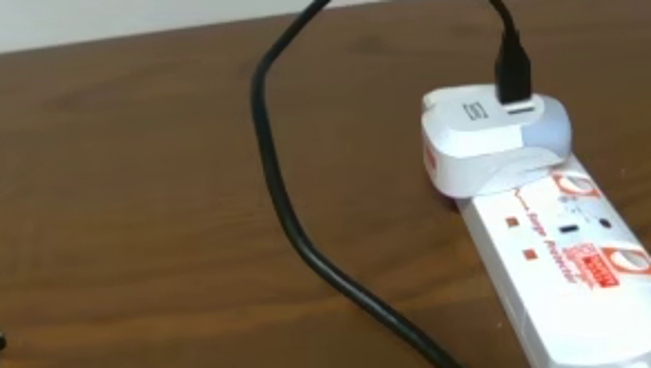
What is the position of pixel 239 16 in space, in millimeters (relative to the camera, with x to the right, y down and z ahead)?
(-73, -144, 612)

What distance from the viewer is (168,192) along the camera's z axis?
1.363ft

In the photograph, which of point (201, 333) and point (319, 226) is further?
point (319, 226)

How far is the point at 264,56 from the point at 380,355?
291 millimetres

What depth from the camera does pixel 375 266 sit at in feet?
1.141

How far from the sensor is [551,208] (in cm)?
33.1

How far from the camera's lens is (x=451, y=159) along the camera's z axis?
1.116 ft

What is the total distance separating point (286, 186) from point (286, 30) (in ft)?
0.719

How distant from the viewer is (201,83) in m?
0.521

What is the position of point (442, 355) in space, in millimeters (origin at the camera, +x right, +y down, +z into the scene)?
(48, 69, 300)

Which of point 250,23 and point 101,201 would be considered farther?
point 250,23

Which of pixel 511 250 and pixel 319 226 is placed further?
pixel 319 226

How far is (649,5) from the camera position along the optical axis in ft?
1.808

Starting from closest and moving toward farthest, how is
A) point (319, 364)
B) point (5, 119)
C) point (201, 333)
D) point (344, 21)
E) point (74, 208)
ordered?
point (319, 364) → point (201, 333) → point (74, 208) → point (5, 119) → point (344, 21)

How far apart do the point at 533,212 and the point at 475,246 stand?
0.035m

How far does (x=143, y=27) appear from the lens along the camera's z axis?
609mm

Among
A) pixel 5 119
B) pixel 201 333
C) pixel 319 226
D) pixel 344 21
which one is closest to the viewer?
pixel 201 333

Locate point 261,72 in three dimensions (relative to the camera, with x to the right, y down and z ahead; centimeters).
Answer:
(-4.6, -8.1, 51.8)

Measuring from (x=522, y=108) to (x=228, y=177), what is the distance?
172 mm

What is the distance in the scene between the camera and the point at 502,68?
0.345 m

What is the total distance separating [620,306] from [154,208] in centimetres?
24.5

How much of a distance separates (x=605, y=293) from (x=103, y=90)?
0.379 metres

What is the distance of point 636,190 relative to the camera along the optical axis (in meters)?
0.376
